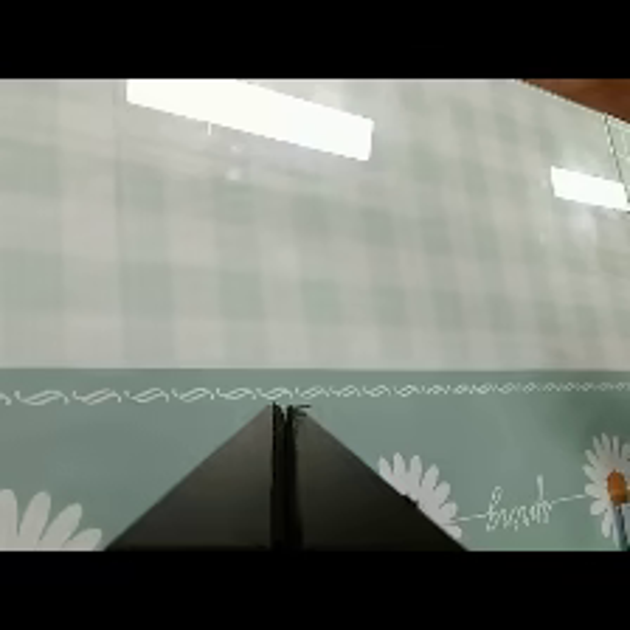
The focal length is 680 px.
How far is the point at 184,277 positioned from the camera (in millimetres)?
502

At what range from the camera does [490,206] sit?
744 mm

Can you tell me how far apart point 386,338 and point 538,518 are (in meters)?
0.235

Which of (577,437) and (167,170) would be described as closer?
(167,170)

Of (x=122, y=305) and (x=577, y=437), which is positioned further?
(x=577, y=437)

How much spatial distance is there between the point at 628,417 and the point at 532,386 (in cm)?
16.6

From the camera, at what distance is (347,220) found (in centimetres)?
61.3

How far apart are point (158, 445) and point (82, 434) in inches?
2.04

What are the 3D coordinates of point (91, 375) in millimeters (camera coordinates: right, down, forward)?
(-132, 32, 442)

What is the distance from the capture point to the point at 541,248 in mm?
778

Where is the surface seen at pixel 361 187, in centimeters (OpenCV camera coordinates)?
(6.4, -13.1, 63.7)

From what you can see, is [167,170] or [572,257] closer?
[167,170]

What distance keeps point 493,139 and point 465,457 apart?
385 mm

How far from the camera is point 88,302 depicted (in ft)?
1.492

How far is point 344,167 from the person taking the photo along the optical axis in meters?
0.631

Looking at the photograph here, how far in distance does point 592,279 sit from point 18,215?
66.1 centimetres

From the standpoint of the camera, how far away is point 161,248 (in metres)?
0.497

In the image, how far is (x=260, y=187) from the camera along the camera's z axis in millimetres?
566

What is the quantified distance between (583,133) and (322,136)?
0.471m

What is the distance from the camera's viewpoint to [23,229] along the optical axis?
1.455 ft

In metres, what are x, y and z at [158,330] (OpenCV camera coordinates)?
(-0.095, 0.003, 0.479)
